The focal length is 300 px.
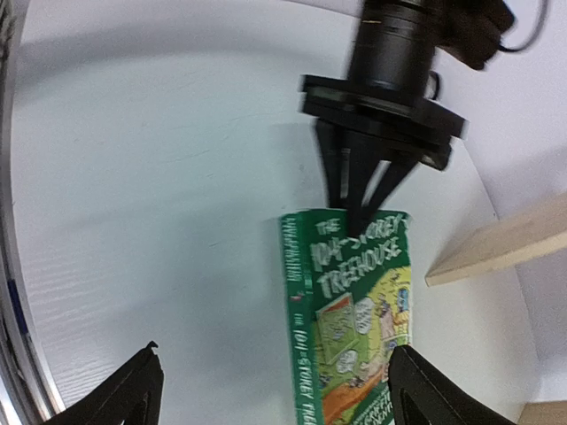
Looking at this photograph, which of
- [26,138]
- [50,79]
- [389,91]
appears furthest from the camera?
[50,79]

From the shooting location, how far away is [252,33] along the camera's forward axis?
37.1 cm

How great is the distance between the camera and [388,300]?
0.771 ft

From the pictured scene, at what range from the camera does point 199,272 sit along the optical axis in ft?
0.763

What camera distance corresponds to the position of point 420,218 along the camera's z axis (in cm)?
37.6

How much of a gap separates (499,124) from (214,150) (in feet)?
1.803

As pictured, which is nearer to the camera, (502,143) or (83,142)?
(83,142)

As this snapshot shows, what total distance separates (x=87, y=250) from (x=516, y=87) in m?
0.696

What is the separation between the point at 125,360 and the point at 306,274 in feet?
0.478

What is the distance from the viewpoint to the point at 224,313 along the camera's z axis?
229mm

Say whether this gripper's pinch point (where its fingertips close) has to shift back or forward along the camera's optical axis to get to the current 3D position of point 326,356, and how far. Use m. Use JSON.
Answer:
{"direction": "forward", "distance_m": 0.105}

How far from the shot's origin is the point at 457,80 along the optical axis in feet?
1.715

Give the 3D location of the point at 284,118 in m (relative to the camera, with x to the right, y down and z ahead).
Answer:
(0.009, -0.107, 0.333)

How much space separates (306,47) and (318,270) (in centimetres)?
35.6

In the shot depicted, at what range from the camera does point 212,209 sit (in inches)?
10.09

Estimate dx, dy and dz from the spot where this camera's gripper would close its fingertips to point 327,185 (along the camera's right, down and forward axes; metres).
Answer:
(0.035, -0.071, 0.114)

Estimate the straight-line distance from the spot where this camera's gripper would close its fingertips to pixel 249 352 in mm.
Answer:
146

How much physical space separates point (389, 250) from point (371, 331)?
0.226 ft

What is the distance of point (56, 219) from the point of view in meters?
0.195

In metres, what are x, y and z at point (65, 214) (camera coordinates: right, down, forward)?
(-0.166, 0.001, 0.199)

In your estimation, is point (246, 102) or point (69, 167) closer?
point (69, 167)

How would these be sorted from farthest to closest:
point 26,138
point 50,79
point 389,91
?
1. point 50,79
2. point 26,138
3. point 389,91

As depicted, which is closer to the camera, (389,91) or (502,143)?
(389,91)

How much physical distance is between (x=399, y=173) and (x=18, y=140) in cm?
31.3

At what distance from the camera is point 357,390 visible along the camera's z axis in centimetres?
20.5

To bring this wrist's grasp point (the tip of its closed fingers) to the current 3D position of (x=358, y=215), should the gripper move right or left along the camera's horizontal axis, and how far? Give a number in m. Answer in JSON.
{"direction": "right", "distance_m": 0.055}

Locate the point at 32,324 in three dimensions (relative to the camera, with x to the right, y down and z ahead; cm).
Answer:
(-17.7, 8.1, 16.0)
